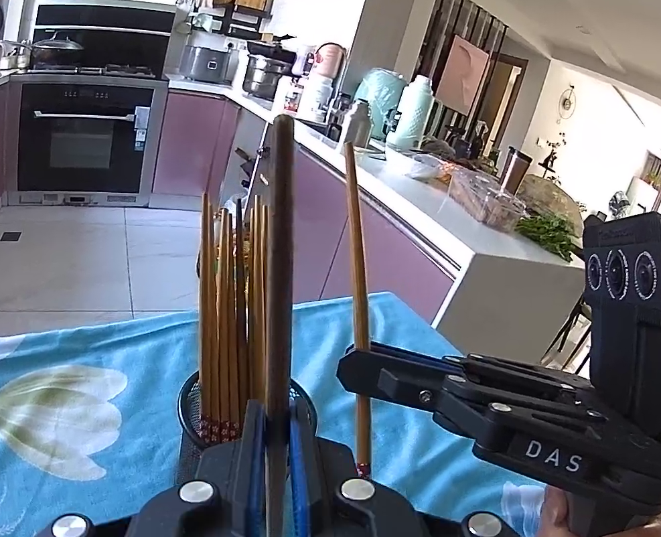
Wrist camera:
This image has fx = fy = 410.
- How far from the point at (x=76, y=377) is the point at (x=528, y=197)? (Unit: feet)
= 7.8
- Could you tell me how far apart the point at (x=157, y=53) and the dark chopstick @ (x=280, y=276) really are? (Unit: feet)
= 9.0
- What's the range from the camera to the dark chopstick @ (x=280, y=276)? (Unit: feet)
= 0.4
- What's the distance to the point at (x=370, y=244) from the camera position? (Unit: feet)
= 3.4
